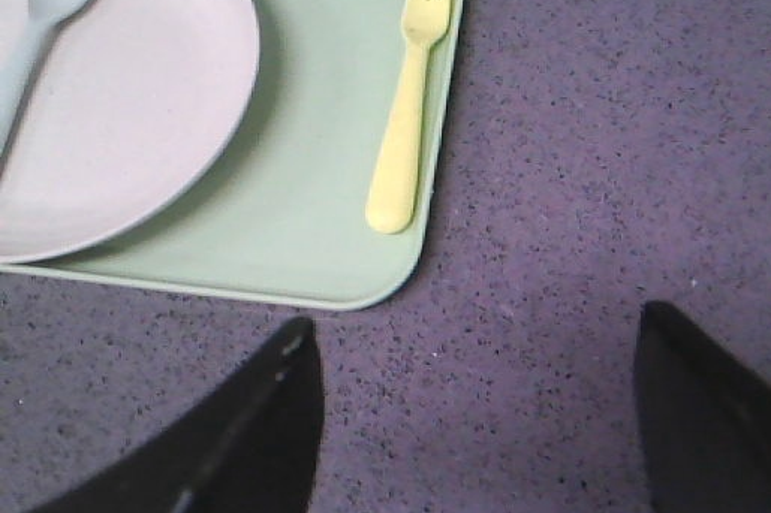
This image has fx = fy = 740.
Query: How far to go forward till I'm level with the off-white plate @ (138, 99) (m)? A rough figure will do.
Result: 0.26
Query: In which lateral direction, left or right, does the off-white plate sit relative to the gripper?
Result: left
Query: quick check: the yellow fork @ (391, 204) left or right of the tool tip
Result: left
Query: What distance is the yellow fork from the camera at (m)? A rough figure will do.
Result: 0.35
